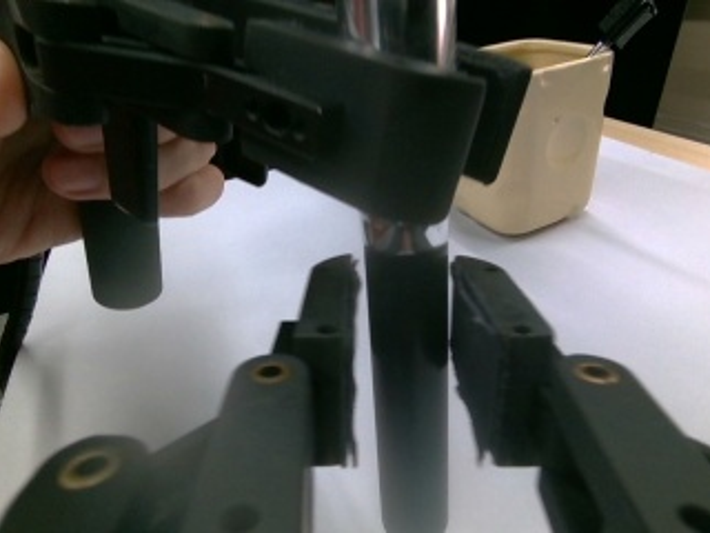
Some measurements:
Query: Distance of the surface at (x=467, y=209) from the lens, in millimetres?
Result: 344 millimetres
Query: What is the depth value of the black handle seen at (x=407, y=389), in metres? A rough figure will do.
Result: 0.09 metres
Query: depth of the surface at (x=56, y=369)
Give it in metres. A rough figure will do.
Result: 0.27 metres
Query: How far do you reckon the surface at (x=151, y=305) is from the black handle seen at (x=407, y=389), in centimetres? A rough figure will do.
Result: 26 centimetres
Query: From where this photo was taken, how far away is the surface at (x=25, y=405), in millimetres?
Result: 251 millimetres
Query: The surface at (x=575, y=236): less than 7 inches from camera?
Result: no
